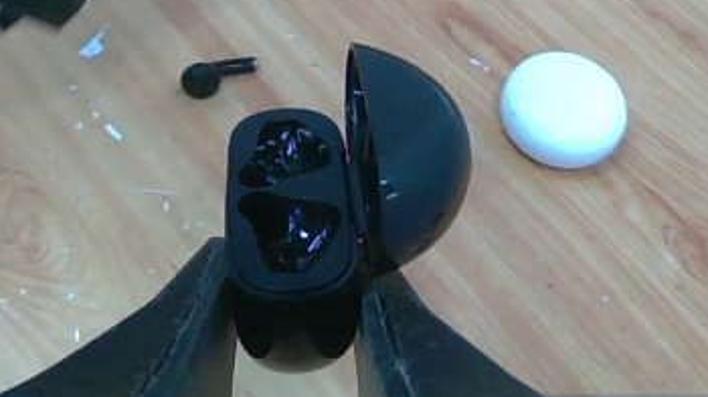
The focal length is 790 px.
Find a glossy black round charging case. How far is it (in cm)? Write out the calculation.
Position in the image: (330, 209)
Edge pixels: (234, 307), (427, 75)
Size in the image = sqrt((427 - 234)**2 + (307 - 75)**2) = 302 px
Real size ~ 4.6 cm
Distance = focal length * real size / size in the image = 790 * 4.6 / 302 = 12.0 cm
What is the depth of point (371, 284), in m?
0.121
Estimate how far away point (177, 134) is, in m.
0.303
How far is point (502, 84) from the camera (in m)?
0.329
